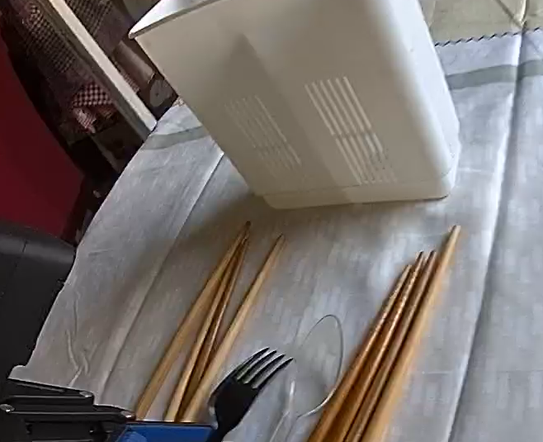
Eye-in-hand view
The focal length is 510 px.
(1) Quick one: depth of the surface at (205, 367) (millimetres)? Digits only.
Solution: 290
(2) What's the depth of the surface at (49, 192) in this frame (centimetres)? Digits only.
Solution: 124.3
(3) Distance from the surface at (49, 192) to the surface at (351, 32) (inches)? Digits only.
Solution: 47.2
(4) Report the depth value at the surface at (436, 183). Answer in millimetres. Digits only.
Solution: 277
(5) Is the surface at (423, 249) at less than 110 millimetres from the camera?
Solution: no
